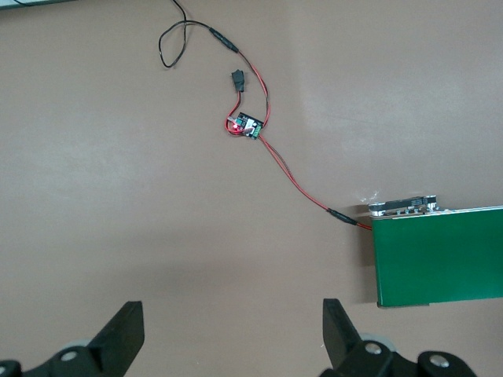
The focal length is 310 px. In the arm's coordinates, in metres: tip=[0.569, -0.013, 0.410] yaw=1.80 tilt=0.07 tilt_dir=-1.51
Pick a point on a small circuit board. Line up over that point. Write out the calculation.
Small circuit board: at (248, 125)
Where the gripper would land: (264, 207)
Offset right in the picture ~ -0.026 m
Offset up in the picture ~ 0.155 m
Picture right, in the arm's axes = (cos(yaw), sin(yaw)) = (cos(1.80), sin(1.80)) = (-0.227, 0.974)
Picture up, in the arm's axes = (-sin(yaw), cos(yaw)) = (-0.974, -0.227)
Move = offset right * picture right + offset up * picture up = -0.026 * (-0.227, 0.974) + 0.155 * (-0.974, -0.227) = (-0.145, -0.061) m
Goal = tip + move = (0.569, -0.013) + (-0.145, -0.061) = (0.424, -0.074) m
Distance to move = sqrt((-0.145)**2 + (-0.061)**2) = 0.157 m
Lined up before the move (within 0.02 m)? 0.157 >= 0.02, so no
